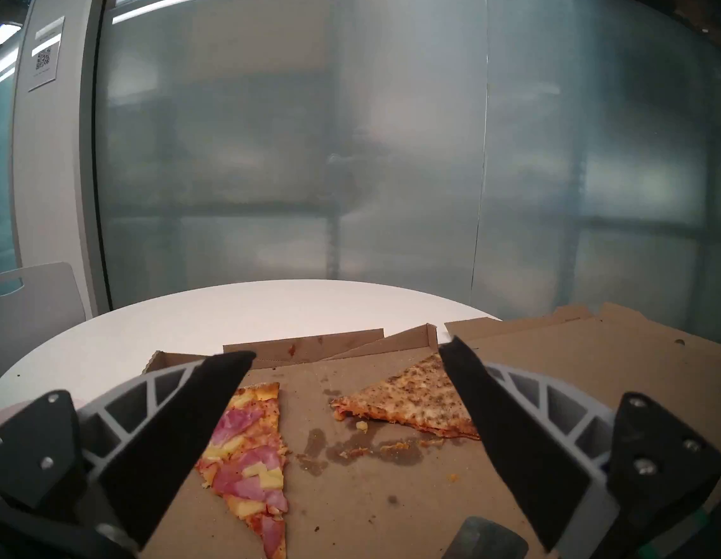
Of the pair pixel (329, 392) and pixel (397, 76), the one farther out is pixel (397, 76).
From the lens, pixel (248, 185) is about ninety-six centimetres away.
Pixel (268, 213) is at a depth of ninety-eight centimetres.
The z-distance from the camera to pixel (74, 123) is eighty-eight centimetres.
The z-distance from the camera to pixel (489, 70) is eighty-one centimetres.
